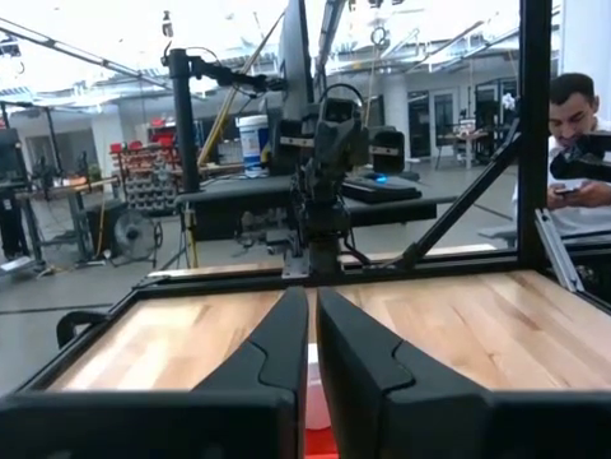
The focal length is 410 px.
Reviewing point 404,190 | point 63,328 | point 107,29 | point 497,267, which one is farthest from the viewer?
point 107,29

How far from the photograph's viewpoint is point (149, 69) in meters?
4.27

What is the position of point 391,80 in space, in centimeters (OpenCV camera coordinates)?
(86.4, -151.2, 428.5)

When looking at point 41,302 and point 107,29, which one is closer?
point 41,302

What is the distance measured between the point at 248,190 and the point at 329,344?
1.06 meters

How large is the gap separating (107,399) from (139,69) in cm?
487.7

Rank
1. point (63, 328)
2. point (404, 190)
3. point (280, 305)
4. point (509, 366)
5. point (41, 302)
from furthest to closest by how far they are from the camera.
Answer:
point (41, 302)
point (404, 190)
point (63, 328)
point (509, 366)
point (280, 305)

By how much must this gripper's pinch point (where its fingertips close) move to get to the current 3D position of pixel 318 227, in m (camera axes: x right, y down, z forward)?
(0.021, -0.023, 0.630)

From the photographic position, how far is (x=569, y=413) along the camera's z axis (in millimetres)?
36

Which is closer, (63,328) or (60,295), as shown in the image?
(63,328)

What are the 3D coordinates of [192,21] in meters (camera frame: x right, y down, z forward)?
(-1.148, -2.113, 4.103)

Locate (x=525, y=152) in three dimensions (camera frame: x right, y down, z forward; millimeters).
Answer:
(373, -131, 732)

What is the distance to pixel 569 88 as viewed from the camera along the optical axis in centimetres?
137.6

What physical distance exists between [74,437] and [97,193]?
4.22m

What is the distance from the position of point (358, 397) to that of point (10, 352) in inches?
108.58

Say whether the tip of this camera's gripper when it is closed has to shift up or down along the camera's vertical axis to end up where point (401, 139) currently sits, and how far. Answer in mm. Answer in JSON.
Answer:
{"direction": "up", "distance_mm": 144}

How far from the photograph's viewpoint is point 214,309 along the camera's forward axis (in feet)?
2.33

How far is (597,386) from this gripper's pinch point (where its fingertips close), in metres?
0.46

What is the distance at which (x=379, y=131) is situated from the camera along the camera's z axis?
0.59m

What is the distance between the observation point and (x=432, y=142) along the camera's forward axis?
14.435ft

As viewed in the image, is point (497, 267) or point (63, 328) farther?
point (497, 267)

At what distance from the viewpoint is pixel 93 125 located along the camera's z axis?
4338mm

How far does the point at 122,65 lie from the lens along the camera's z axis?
4.21 meters

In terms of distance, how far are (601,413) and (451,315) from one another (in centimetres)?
62.0

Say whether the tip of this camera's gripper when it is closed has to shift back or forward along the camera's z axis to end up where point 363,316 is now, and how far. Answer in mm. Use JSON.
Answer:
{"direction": "back", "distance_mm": 23}

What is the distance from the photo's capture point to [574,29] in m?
3.01

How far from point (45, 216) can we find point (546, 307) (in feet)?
13.63
